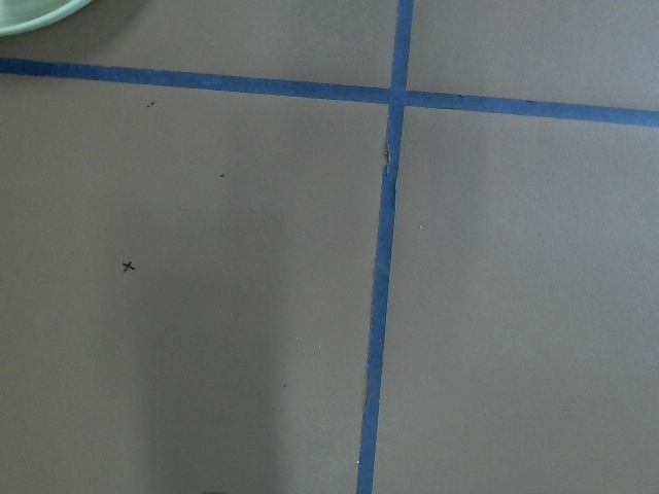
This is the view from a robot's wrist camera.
### how far away is pixel <431, 132> from the camera in this shot
[centimetres]
31.3

### What depth does the camera see pixel <528, 130> at? [centimetres]
31.3

### Checking: how far is pixel <66, 389> from my camera right now? [centimetres]
31.4

### Distance, pixel <122, 319> to pixel <528, 130>? [centimetres]
29.5

### Looking at this photo, what's the depth of pixel <108, 155>? [centimetres]
31.1

### Estimate the camera's range to pixel <542, 252>. [centimetres]
31.6

### Estimate depth: pixel <122, 319>. [centimetres]
31.4

